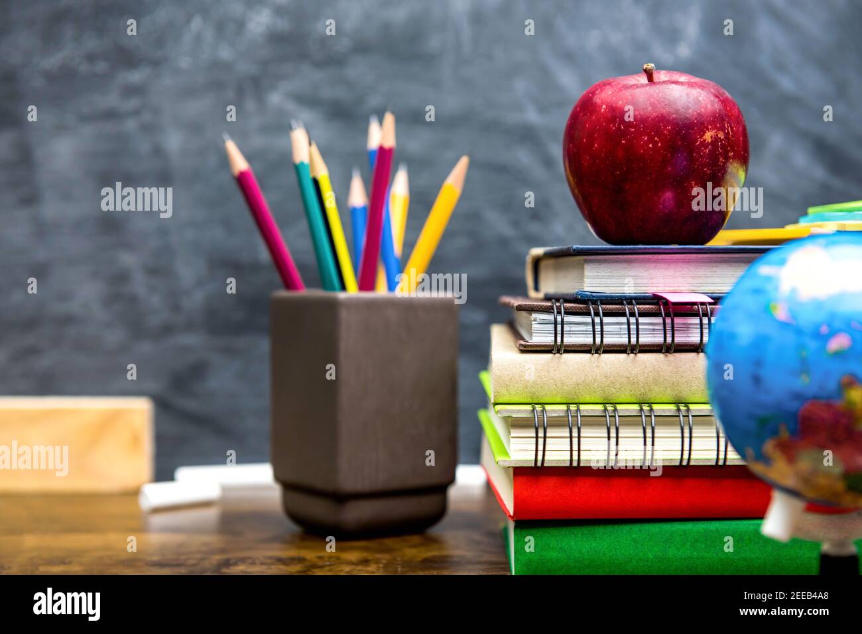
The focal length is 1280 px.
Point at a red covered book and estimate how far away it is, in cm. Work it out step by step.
Location: (621, 490)
Opposite edges: (490, 482), (769, 498)
Apparent size = √((769 − 490)² + (498 − 482)²) = 279 px
Physical size ≈ 11.3 cm
Distance from the camera = focal length × physical size ÷ apparent size = 1280 × 11.3 ÷ 279 = 51.8 cm
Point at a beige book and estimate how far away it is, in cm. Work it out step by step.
Location: (592, 375)
Opposite edges: (489, 369), (704, 382)
Apparent size = √((704 − 489)² + (382 − 369)²) = 215 px
Physical size ≈ 8.7 cm
Distance from the camera = focal length × physical size ÷ apparent size = 1280 × 8.7 ÷ 215 = 51.8 cm
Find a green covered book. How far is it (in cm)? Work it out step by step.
Location: (654, 548)
Opposite edges: (506, 545), (819, 553)
Apparent size = √((819 − 506)² + (553 − 545)²) = 313 px
Physical size ≈ 12.6 cm
Distance from the camera = focal length × physical size ÷ apparent size = 1280 × 12.6 ÷ 313 = 51.5 cm
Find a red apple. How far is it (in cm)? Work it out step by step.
Location: (654, 157)
Opposite edges: (569, 183), (746, 129)
Apparent size = √((746 − 569)² + (183 − 129)²) = 185 px
Physical size ≈ 7.9 cm
Distance from the camera = focal length × physical size ÷ apparent size = 1280 × 7.9 ÷ 185 = 54.7 cm
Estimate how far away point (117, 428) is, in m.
0.698
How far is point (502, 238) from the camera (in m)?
0.741
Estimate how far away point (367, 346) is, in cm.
57.4
